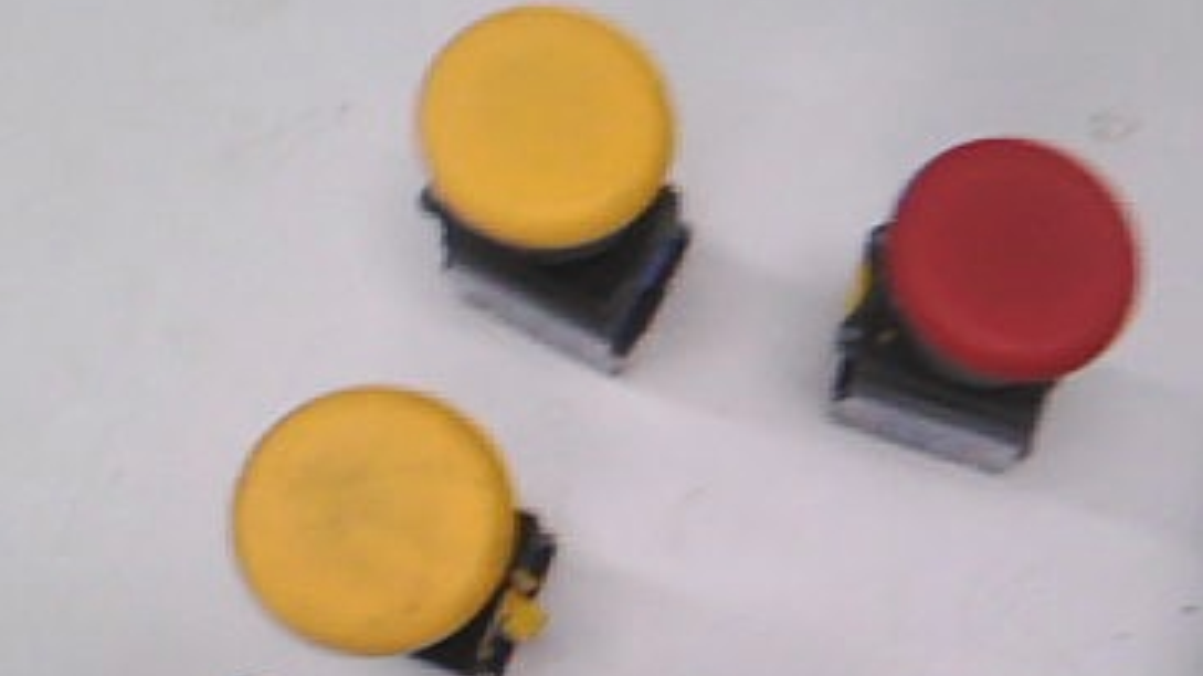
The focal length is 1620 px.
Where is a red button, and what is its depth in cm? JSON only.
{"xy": [1009, 240], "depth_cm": 23.8}
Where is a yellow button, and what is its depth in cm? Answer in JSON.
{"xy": [545, 114], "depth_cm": 23.6}
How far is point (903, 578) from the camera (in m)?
0.299
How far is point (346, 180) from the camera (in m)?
0.308
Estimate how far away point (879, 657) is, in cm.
29.5
